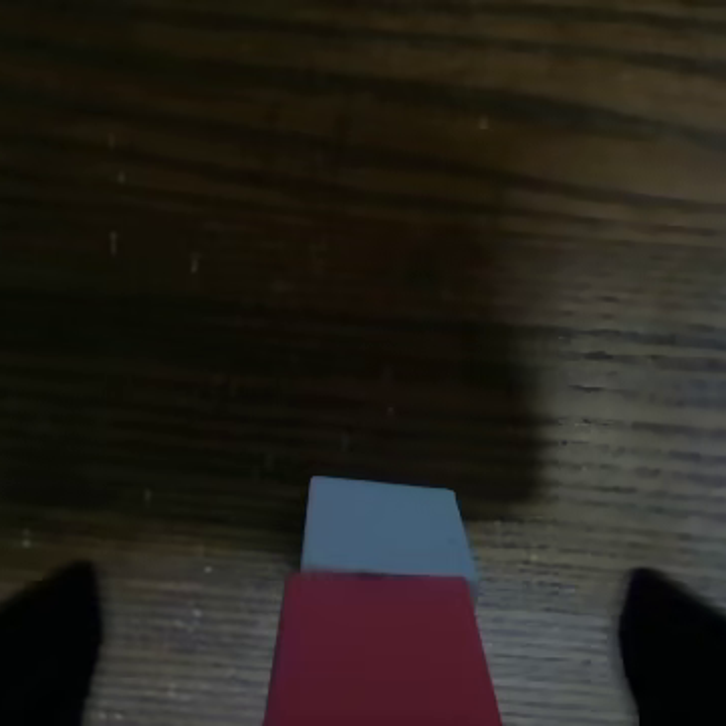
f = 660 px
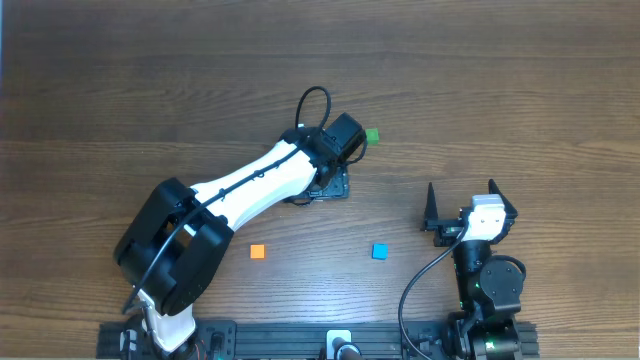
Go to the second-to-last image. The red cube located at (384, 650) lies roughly 2 cm from the fingertips.
